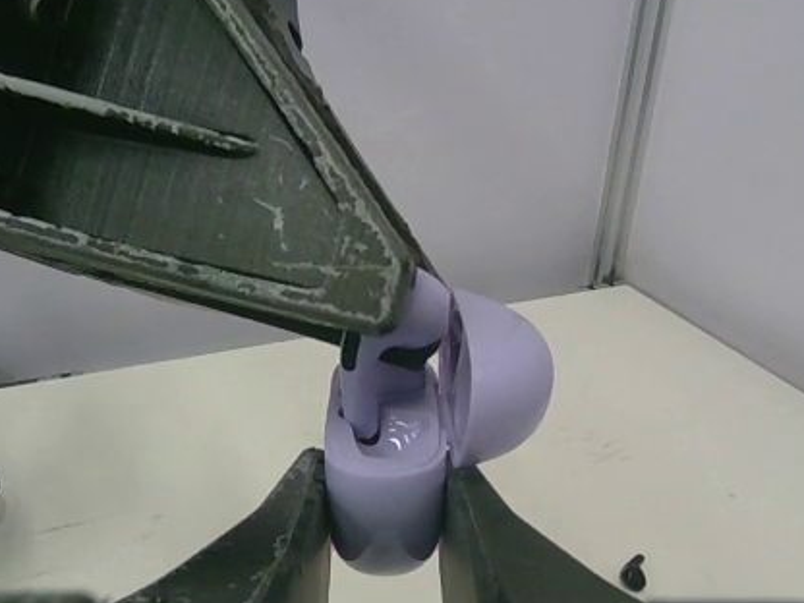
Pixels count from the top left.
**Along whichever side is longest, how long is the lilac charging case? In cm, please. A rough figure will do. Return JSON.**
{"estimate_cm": 5}

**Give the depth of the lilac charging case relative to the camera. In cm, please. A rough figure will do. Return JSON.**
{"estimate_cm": 13}

